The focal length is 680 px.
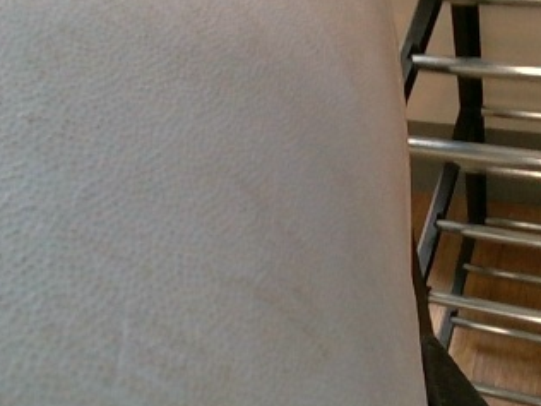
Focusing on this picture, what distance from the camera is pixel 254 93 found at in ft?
0.219

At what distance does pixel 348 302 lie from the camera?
68 millimetres

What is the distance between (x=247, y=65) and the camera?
0.067m

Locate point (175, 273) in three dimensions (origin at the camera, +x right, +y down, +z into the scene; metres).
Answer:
(-0.008, 0.006, 0.060)

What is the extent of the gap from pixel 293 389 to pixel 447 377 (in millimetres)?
23

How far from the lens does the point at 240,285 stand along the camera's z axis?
0.202ft

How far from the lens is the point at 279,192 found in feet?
0.214

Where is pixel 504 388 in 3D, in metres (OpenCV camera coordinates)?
(0.221, 0.176, 0.625)

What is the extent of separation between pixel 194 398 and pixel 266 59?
0.033 m

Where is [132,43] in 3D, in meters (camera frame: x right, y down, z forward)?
(-0.012, -0.014, 0.063)

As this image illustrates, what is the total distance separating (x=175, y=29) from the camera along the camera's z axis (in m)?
0.065

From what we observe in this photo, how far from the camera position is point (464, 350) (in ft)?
2.153

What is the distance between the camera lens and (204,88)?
6.4 cm

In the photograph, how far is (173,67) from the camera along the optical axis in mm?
64
